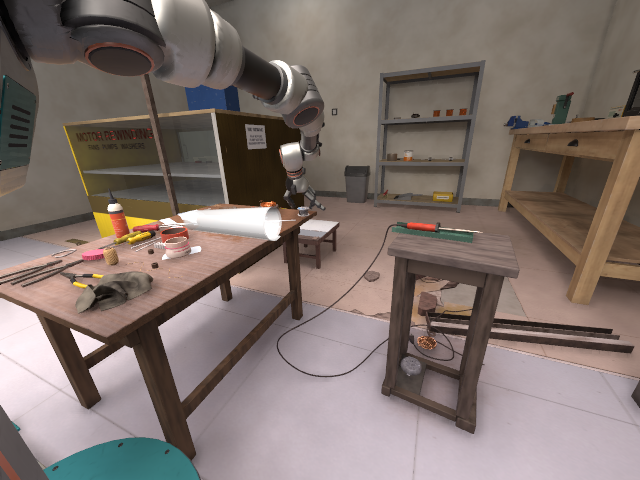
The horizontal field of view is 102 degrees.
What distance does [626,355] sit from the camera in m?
1.025

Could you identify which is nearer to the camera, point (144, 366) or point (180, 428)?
point (144, 366)

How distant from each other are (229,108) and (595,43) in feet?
11.351

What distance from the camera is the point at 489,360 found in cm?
102.1

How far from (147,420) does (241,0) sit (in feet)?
15.818

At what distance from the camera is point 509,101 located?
2.862 meters

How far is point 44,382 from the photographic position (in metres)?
0.981

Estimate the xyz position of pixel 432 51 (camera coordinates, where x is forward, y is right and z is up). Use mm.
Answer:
(2979, 1286, 2155)

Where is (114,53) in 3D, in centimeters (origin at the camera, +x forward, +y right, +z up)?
(27.9, -22.0, 20.0)

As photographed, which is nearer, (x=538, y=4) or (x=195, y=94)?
(x=195, y=94)

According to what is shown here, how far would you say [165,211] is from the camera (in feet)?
6.025

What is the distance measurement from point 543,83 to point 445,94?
0.923 meters

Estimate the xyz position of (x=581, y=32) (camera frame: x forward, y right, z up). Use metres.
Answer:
(2.489, 2.497, 1.981)

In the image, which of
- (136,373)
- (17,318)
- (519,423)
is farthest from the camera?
(17,318)

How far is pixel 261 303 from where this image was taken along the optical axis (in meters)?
1.424

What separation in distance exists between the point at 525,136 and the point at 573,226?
117.1cm

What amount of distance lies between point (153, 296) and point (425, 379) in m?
0.922

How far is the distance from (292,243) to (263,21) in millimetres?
3957

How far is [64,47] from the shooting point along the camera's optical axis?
260 mm

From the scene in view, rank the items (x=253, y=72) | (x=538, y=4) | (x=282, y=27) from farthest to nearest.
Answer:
(x=282, y=27)
(x=538, y=4)
(x=253, y=72)

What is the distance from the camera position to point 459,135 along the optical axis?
3.147 metres

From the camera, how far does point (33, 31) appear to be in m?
0.239

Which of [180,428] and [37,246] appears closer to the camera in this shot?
[180,428]
